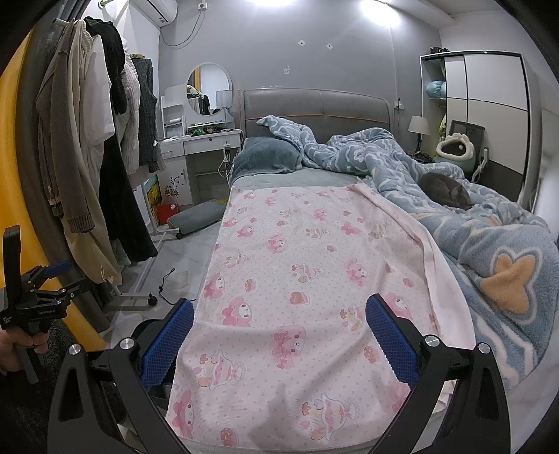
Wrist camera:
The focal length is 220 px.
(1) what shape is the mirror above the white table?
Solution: round
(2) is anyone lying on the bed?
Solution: no, nobody's on it
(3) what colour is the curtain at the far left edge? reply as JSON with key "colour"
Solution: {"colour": "yellow"}
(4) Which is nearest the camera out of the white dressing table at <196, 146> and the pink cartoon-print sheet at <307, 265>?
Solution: pink cartoon-print sheet
